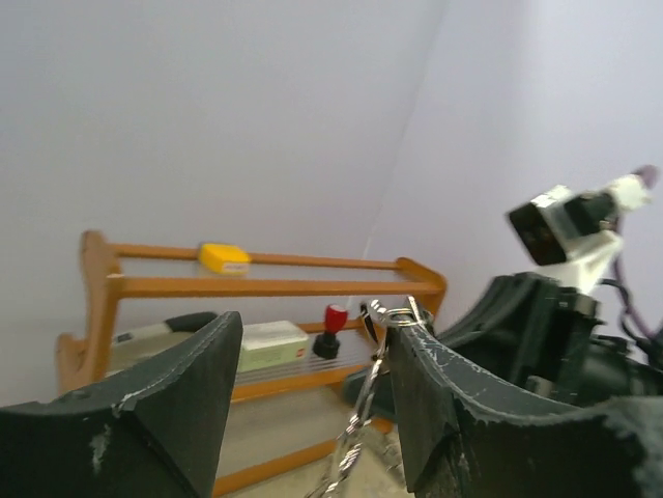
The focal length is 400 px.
Query: How far back from the lens is the surface at [88, 32]?
Result: 39.4 centimeters.
Query: Tell me if the white box at pixel [272, 341] is beyond 100 centimeters from the camera.
Result: No.
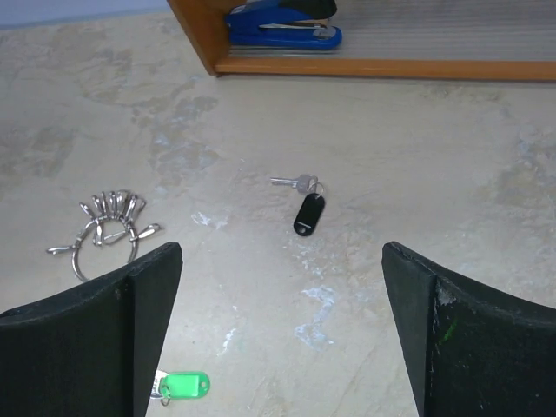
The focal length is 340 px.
Query: How far back from the lens is the surface at [488, 258]?
Result: 31.1 centimeters.
Query: Tell me if the surface at [332, 29] is beyond 30 centimeters from the camera.
Result: Yes.
